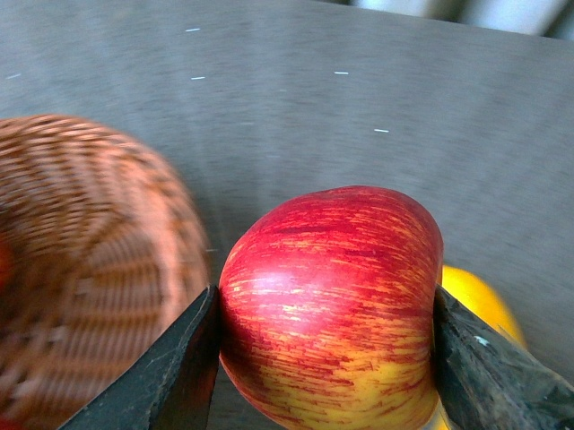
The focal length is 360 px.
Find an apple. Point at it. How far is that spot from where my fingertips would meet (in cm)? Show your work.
Where the fingertips would meet: at (317, 294), depth: about 10.2 cm
Apple: at (329, 279), depth: about 8.1 cm
Ahead = object depth - fingertip depth = 8.1 - 10.2 = -2.1 cm
Right of the fingertips: about 0.1 cm
Down from the fingertips: about -0.8 cm
Total distance = sqrt(ahead^2 + right^2 + down^2) = sqrt((-2.1)^2 + 0.1^2 + (-0.8)^2) = 2.2 cm
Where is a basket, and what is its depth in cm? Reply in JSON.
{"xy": [100, 224], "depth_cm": 25.6}
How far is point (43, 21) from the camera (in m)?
0.387
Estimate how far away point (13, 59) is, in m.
0.357
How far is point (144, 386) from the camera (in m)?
0.064
